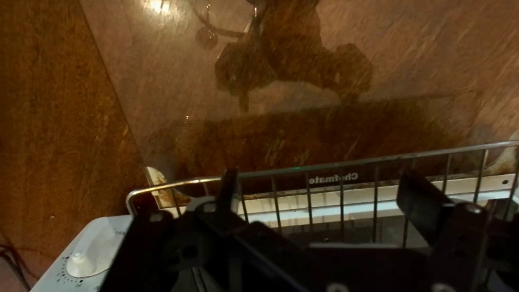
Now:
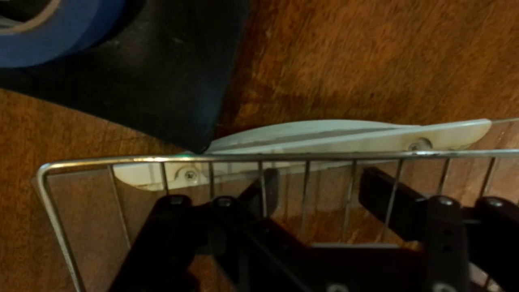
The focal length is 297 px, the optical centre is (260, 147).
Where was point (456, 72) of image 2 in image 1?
out of view
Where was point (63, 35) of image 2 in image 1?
out of view
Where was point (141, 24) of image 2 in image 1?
out of view
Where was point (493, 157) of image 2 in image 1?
out of view
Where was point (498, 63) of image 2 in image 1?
out of view
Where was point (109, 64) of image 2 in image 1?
out of view
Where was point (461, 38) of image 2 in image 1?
out of view
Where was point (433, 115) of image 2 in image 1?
out of view
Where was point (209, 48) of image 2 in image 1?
out of view
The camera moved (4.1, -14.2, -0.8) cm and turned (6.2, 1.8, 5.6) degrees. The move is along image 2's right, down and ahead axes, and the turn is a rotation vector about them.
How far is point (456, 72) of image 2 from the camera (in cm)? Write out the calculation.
In image 1: out of view, so can't triangulate
Depth by eye ≈ 17.7 cm
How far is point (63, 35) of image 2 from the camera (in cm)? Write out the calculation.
In image 1: out of view, so can't triangulate
Depth by eye ≈ 12.4 cm
